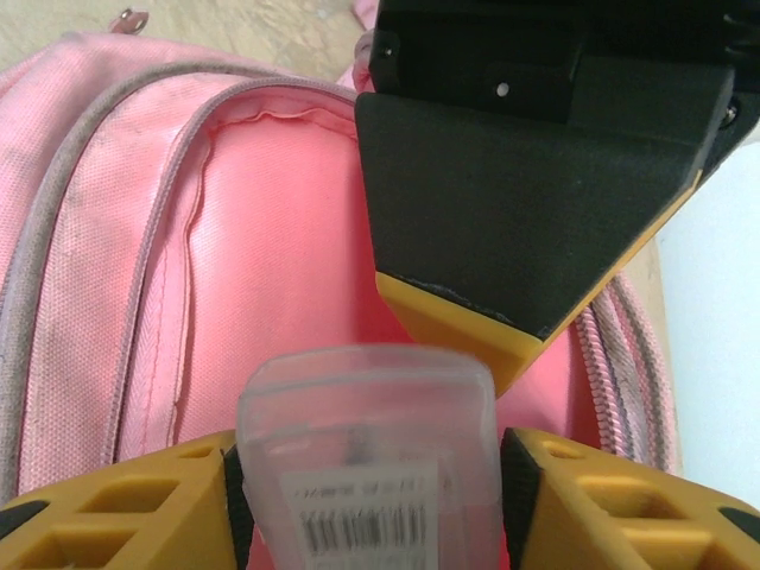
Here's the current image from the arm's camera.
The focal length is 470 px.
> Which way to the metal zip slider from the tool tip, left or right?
Left for the metal zip slider.
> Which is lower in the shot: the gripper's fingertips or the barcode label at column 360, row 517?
The barcode label at column 360, row 517 is lower in the shot.
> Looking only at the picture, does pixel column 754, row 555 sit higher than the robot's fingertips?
No.
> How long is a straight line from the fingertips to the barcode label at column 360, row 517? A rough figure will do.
approx 2 centimetres
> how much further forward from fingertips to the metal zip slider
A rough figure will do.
Roughly 20 centimetres ahead of the tips.
